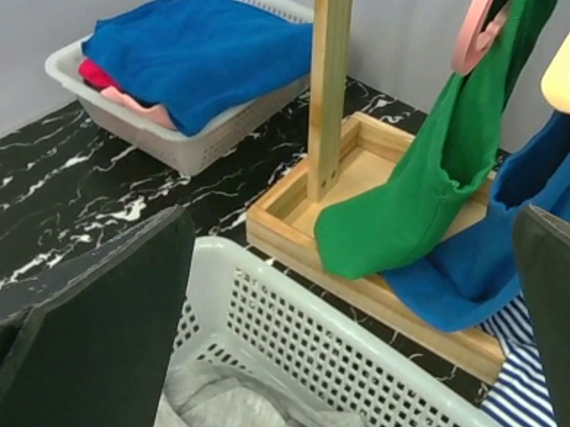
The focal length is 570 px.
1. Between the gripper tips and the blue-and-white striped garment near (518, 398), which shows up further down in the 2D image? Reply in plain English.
In the 2D image, the blue-and-white striped garment near (518, 398) appears further down.
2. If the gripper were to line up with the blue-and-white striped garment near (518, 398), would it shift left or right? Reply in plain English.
Confirmed: right.
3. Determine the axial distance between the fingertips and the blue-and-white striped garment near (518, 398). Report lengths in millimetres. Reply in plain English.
That'd be 69 mm.
